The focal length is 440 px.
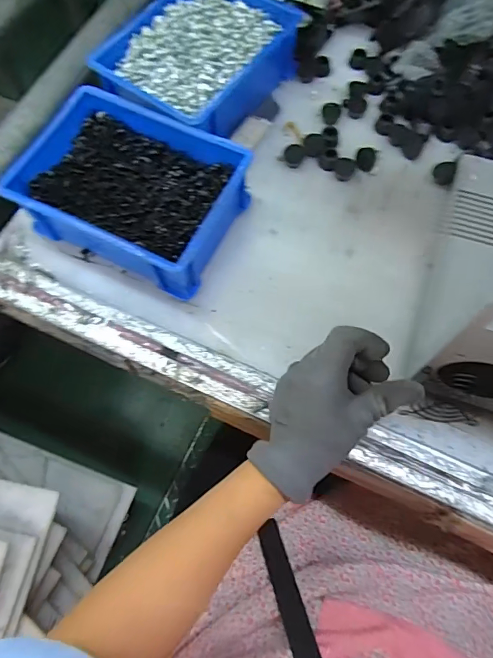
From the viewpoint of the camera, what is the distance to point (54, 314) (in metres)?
0.43

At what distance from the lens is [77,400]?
1467 mm

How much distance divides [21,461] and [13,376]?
0.39 meters

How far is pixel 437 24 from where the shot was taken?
19.37 inches

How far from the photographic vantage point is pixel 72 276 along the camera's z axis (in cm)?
44.6

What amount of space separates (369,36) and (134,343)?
0.46 metres

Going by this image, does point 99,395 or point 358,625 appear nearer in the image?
point 358,625

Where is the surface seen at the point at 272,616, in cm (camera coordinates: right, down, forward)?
(2.4, 26.5, 38.6)

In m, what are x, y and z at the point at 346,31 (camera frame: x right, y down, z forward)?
(0.122, -0.357, 0.548)

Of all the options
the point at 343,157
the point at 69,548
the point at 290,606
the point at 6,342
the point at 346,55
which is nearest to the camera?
the point at 290,606

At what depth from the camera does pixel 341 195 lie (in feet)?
1.54

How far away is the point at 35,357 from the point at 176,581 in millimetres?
1170

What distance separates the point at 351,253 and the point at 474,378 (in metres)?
0.17

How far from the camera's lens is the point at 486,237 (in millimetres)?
435

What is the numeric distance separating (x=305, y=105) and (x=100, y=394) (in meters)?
1.24

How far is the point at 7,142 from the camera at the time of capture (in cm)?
54.1

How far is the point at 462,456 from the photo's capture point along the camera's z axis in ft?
1.20

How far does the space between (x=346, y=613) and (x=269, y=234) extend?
0.38 meters

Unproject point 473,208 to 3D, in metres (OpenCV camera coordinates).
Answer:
(0.231, -0.122, 0.445)

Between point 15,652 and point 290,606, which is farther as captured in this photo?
point 290,606

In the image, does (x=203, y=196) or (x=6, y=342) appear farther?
(x=6, y=342)

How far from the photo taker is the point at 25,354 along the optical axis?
1.29 meters

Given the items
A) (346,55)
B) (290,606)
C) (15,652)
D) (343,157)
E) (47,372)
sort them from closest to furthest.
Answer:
1. (15,652)
2. (290,606)
3. (343,157)
4. (346,55)
5. (47,372)
